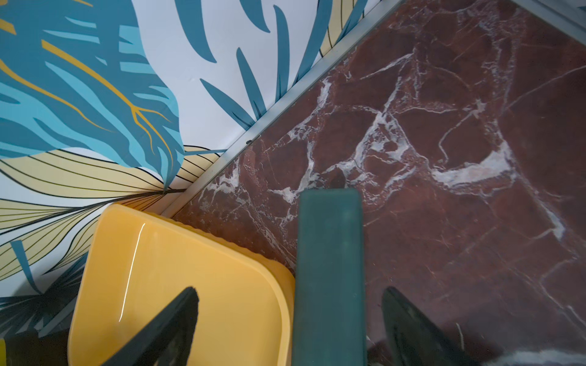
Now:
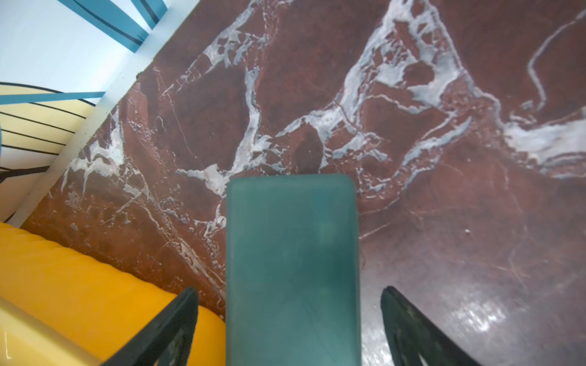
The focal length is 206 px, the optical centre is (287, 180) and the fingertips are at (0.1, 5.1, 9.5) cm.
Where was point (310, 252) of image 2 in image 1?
[338, 223]
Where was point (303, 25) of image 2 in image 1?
[336, 123]
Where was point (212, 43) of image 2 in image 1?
[292, 129]
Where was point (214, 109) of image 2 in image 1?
[290, 160]
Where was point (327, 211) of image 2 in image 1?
[348, 205]
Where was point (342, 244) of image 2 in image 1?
[355, 222]
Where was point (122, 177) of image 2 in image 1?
[236, 193]
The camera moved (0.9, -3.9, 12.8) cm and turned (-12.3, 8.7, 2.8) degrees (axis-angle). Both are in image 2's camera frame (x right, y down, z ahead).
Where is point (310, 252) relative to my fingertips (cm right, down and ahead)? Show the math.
In image 1: (338, 223)
Lens distortion: small
With the camera's turn undone = (338, 223) rotated by (12.3, -8.7, -2.8) degrees = (306, 176)
Disparity in y = 176 - 252 = -76 px
Pixels from centre = 176 - 180 = -4 px
Depth = (focal length × move down - pixels from centre × move ahead) / disparity = (206 × (-3.9) - (-4) × 12.8) / (-76) = (-803.4 - (-51.2)) / (-76) = -752.2 / (-76) = 9.9 cm
Right of the camera ≈ 1.1 cm
Down from the camera ≈ 3.2 cm
Offset = (right, down, depth) - fingertips = (1.1, 3.2, 9.9) - (0.1, 5.1, 9.5) = (1.0, -1.9, 0.4) cm
Between the fingers? maybe
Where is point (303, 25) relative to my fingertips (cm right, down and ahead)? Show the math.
In image 1: (336, 123)
Lens distortion: small
With the camera's turn undone = (336, 123) rotated by (12.3, -8.7, -2.8) degrees = (302, 72)
Disparity in y = 72 - 25 = 47 px
Pixels from centre = 72 - 180 = -108 px
Depth = (focal length × move down - pixels from centre × move ahead) / disparity = (206 × (-3.9) - (-108) × 12.8) / 47 = (-803.4 - (-1382.4)) / 47 = 579 / 47 = 12.3 cm
Right of the camera ≈ 1.0 cm
Down from the camera ≈ -8.7 cm
Offset = (right, down, depth) - fingertips = (1.0, -8.7, 12.3) - (0.1, 5.1, 9.5) = (0.9, -13.8, 2.8) cm
Between the fingers? no
